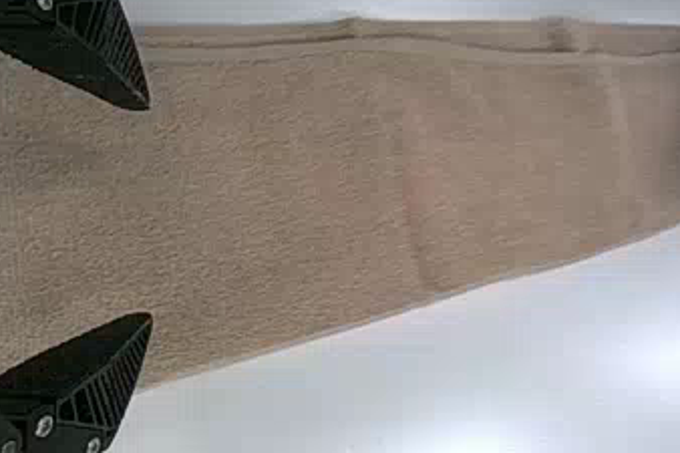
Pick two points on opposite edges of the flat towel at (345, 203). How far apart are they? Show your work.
Actual size ≈ 17.8 cm
Opposite edges: (340, 21), (350, 325)
Apparent size = sqrt((350 - 340)^2 + (325 - 21)^2) = 304 px
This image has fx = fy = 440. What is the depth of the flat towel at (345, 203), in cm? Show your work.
Distance = focal length * actual size / apparent size = 440 * 17.8 / 304 = 25.8 cm
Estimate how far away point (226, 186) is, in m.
0.220
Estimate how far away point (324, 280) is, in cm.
23.5
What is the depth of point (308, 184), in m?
0.240
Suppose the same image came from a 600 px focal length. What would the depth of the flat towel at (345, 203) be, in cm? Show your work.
Distance = focal length * actual size / apparent size = 600 * 17.8 / 304 = 35.1 cm
